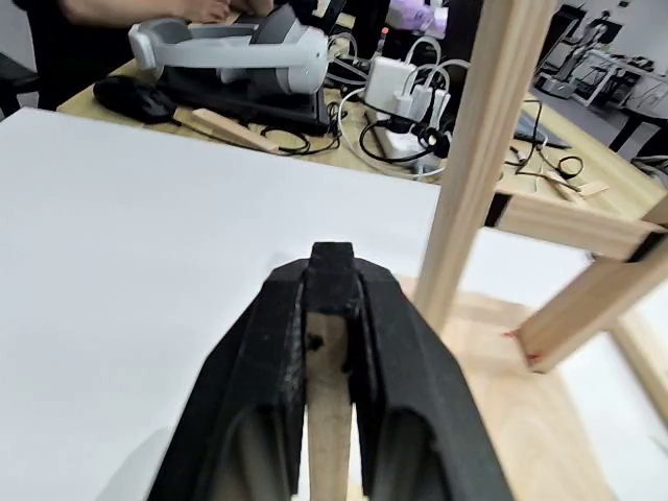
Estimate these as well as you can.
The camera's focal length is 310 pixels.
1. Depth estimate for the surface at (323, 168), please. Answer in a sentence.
The surface at (323, 168) appears at a camera distance of 42.7 centimeters.
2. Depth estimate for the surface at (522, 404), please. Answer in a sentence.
The surface at (522, 404) appears at a camera distance of 21.6 centimeters.
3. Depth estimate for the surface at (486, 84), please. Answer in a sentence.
The surface at (486, 84) appears at a camera distance of 14.3 centimeters.
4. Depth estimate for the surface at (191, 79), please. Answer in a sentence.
The surface at (191, 79) appears at a camera distance of 47.9 centimeters.
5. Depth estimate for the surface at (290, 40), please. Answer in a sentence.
The surface at (290, 40) appears at a camera distance of 45.0 centimeters.
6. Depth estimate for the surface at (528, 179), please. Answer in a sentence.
The surface at (528, 179) appears at a camera distance of 60.3 centimeters.
